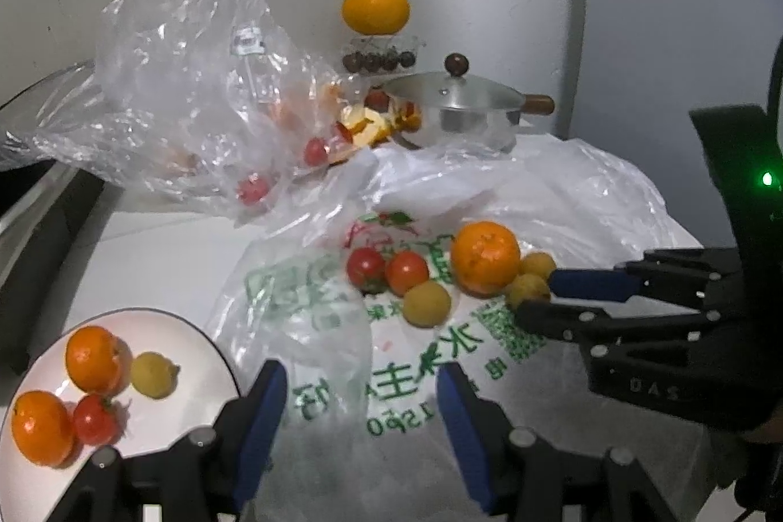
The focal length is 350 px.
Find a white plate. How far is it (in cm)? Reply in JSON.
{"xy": [203, 378], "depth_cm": 16.4}
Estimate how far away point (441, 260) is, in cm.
23.9
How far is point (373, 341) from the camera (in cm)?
19.7
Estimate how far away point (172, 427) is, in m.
0.153
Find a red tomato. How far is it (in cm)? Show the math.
Location: (406, 270)
Endpoints: (387, 282), (424, 259)
Size in pixels = √((424 - 387)² + (282 - 259)²) = 44 px
Physical size ≈ 2.6 cm
Depth = focal length · physical size / size in pixels = 350 · 2.6 / 44 = 20.7 cm
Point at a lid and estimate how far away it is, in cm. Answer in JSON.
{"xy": [451, 89], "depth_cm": 32.7}
